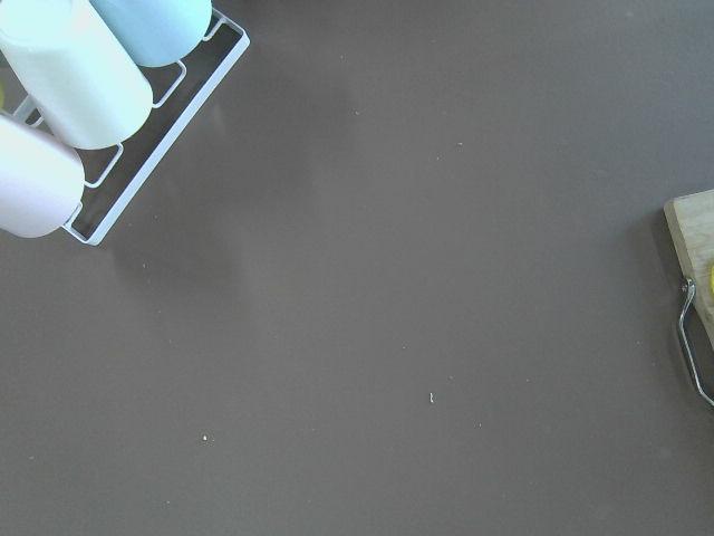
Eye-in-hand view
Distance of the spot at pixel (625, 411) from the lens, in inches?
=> 15.6
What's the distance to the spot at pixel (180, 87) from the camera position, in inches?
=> 17.9
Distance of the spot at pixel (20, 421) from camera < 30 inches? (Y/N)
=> Y.
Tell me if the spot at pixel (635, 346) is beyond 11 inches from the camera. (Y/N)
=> Y.
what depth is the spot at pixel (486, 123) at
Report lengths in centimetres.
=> 43.0
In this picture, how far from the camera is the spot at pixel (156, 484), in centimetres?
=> 42.3
